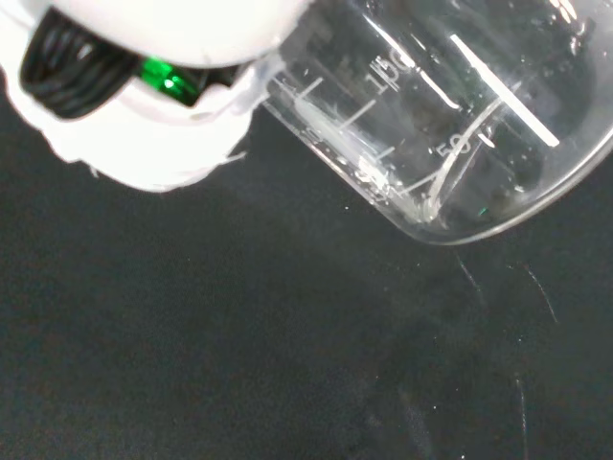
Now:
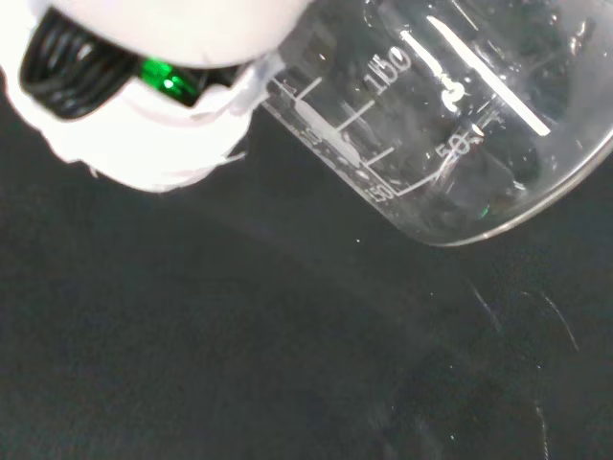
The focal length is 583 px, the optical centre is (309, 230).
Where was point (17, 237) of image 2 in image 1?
out of view
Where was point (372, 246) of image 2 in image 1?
[361, 214]
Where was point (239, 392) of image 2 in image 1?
[223, 358]
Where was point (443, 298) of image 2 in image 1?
[430, 269]
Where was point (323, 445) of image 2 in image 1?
[306, 413]
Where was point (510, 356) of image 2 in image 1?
[492, 329]
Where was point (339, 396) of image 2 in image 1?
[324, 364]
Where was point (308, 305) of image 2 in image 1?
[295, 272]
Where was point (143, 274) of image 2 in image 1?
[124, 234]
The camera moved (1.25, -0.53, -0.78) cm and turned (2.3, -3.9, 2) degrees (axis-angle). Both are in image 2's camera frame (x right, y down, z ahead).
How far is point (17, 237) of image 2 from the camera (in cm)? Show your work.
Match in image 1: out of view, so can't triangulate
Estimated depth: about 24.0 cm
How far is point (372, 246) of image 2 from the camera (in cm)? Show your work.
Match in image 1: (361, 214)
Lens distortion: small
With the camera's turn undone = (361, 214) rotated by (-2.3, 3.9, -2) degrees = (401, 235)
Disparity in x = 401 - 372 = 29 px
Pixels from centre = 401 - 309 = 92 px
Depth = (focal length * move right - pixels from centre * move ahead) / disparity = (583 * 1.25 - 92 * (-0.78)) / 29 = (728.75 - (-71.76)) / 29 = 800.51 / 29 = 27.6 cm
